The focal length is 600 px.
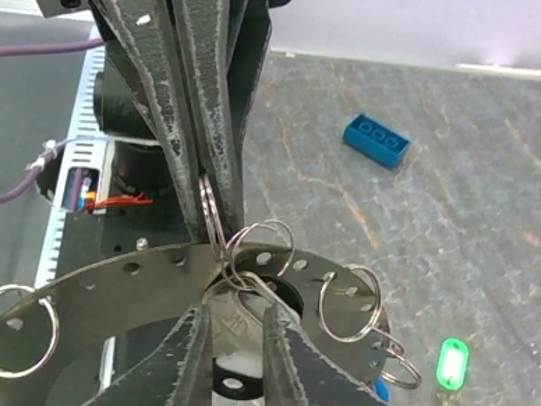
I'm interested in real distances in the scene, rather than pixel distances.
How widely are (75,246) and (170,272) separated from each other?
381 millimetres

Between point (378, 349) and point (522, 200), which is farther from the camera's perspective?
point (522, 200)

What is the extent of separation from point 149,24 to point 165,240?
39.6 cm

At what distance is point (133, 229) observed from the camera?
0.521 m

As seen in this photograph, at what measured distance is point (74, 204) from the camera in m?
0.535

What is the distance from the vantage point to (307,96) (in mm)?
698

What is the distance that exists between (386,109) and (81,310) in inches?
23.87

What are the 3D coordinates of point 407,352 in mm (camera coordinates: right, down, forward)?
(113, 124, 496)

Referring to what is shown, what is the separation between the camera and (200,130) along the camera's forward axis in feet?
0.463

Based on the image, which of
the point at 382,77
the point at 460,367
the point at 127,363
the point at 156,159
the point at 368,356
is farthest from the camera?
the point at 382,77

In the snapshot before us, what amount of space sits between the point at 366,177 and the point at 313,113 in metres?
0.105

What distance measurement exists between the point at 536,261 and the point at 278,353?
0.548m

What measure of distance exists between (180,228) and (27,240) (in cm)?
13.0

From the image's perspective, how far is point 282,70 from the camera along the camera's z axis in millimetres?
725

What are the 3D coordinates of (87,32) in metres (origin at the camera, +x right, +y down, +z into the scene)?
(-0.214, -0.197, 0.706)

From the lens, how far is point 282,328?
122mm

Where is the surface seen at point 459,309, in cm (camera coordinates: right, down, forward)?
(16.7, 9.4, 53.6)

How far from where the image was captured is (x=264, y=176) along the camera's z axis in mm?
602

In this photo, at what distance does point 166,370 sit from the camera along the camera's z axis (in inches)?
3.80

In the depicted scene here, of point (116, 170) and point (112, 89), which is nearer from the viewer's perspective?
point (112, 89)

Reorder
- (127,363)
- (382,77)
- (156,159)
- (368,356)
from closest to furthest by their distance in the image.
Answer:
(368,356) → (127,363) → (156,159) → (382,77)

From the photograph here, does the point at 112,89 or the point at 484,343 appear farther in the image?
the point at 484,343

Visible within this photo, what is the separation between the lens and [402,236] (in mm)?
582
